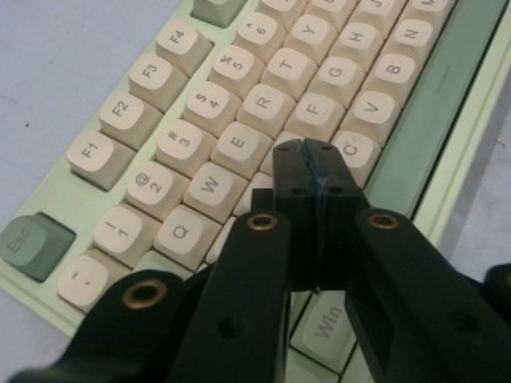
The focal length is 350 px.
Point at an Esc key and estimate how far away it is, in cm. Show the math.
Location: (29, 243)
Edges: (8, 225), (59, 260)
Apparent size = √((59 - 8)² + (260 - 225)²) = 62 px
Physical size ≈ 2.0 cm
Depth = focal length · physical size / apparent size = 350 · 2.0 / 62 = 11.3 cm
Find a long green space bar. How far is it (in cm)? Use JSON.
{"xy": [433, 96], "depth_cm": 12.5}
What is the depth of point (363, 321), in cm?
7.7
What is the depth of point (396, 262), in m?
0.07
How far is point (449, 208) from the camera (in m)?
0.12
